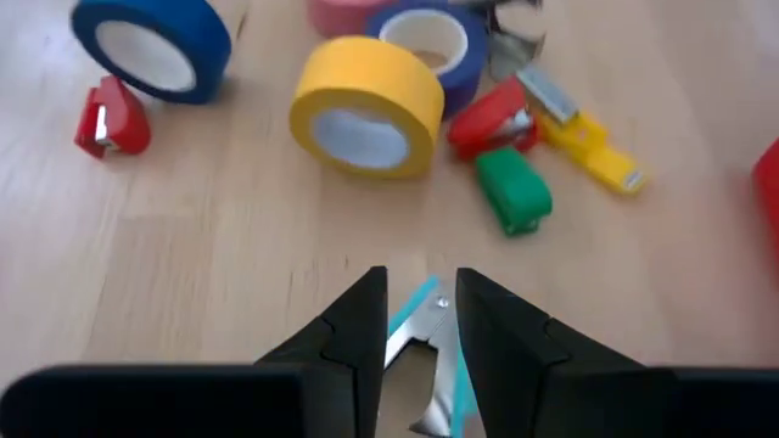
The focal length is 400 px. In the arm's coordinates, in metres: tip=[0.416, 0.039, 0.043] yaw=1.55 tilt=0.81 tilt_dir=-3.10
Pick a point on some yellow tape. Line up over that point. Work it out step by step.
Yellow tape: at (366, 107)
Where the gripper would land: (421, 322)
Offset right in the picture: about -0.018 m
Offset up in the picture: about 0.066 m
Picture right, in the arm's axes = (cos(yaw), sin(yaw)) = (cos(1.55), sin(1.55)) = (0.021, 1.000)
Picture up, in the arm's axes = (-sin(yaw), cos(yaw)) = (-1.000, 0.021)
Move = offset right * picture right + offset up * picture up = -0.018 * (0.021, 1.000) + 0.066 * (-1.000, 0.021) = (-0.066, -0.017) m
Goal = tip + move = (0.416, 0.039) + (-0.066, -0.017) = (0.350, 0.022) m
Distance to move = sqrt((-0.066)^2 + (-0.017)^2) = 0.068 m
Lined up to begin with (within 0.02 m)? 0.068 >= 0.02, so no
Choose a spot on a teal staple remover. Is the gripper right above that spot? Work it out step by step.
Teal staple remover: at (426, 331)
Where the gripper would land: (421, 322)
Offset right in the picture: about 0.002 m
Offset up in the picture: about -0.004 m
Picture right, in the arm's axes = (cos(yaw), sin(yaw)) = (cos(1.55), sin(1.55)) = (0.021, 1.000)
Picture up, in the arm's axes = (-sin(yaw), cos(yaw)) = (-1.000, 0.021)
Move = offset right * picture right + offset up * picture up = 0.002 * (0.021, 1.000) + (-0.004) * (-1.000, 0.021) = (0.004, 0.002) m
Goal = tip + move = (0.416, 0.039) + (0.004, 0.002) = (0.420, 0.041) m
Distance to move = sqrt(0.004^2 + 0.002^2) = 0.004 m
Lined up (within 0.02 m)? 0.004 < 0.02, so yes
